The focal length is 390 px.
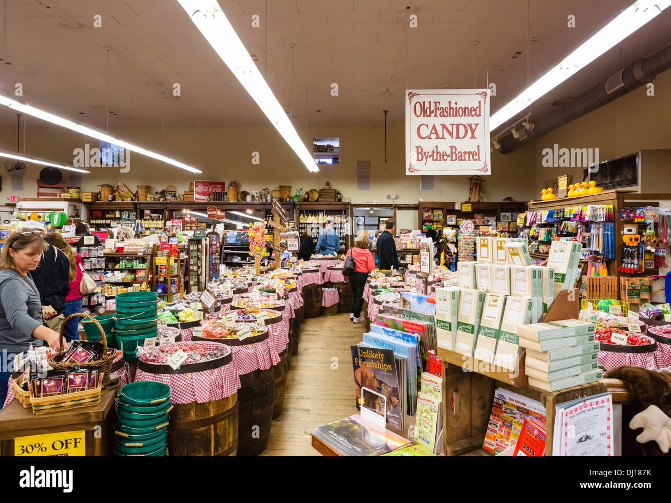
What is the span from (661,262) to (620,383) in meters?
5.36

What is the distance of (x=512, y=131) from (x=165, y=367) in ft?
32.3

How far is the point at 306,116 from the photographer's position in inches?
449

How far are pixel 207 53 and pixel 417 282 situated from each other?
5.69m

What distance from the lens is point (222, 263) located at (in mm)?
11733

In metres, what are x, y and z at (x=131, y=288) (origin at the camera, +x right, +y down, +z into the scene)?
(-4.05, 0.73, 7.74)

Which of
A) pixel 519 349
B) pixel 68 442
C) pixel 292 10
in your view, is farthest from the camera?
pixel 292 10

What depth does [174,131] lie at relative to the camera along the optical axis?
42.4ft

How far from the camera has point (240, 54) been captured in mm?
3662

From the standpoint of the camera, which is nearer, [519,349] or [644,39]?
[519,349]

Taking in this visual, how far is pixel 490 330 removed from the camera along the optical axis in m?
1.69

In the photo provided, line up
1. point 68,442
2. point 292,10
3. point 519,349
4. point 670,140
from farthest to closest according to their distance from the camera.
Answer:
point 670,140, point 292,10, point 68,442, point 519,349

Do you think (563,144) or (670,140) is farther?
(563,144)

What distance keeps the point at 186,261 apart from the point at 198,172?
4179 mm

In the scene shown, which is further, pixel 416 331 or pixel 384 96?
pixel 384 96

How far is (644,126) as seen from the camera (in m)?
7.36

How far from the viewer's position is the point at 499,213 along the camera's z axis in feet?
40.1

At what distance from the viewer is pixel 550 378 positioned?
146 centimetres

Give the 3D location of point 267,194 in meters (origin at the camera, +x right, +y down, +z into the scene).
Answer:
(-2.22, -1.86, 12.62)

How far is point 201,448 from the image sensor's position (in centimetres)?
237

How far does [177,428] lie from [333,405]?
2.16 meters

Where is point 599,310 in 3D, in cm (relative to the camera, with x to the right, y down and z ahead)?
(264, 59, 389)
